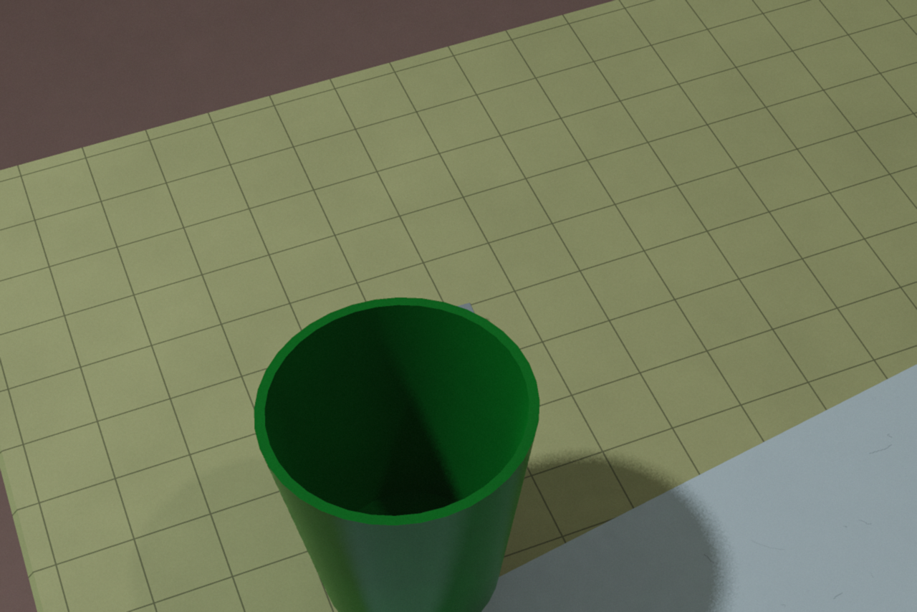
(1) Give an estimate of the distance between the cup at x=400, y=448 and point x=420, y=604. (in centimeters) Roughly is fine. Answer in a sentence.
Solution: The distance of the cup at x=400, y=448 from point x=420, y=604 is about 6 centimeters.
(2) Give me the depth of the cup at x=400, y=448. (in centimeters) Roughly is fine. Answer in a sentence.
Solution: The cup at x=400, y=448 sits 54 centimeters from the camera.
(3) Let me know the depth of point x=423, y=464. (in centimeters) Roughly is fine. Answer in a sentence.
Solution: By my estimate, point x=423, y=464 is 54 centimeters from the camera.
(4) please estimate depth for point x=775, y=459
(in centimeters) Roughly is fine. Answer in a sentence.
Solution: From the lens, point x=775, y=459 is about 56 centimeters away.
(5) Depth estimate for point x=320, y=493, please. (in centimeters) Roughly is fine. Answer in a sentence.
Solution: The camera sees point x=320, y=493 at a depth of 53 centimeters.
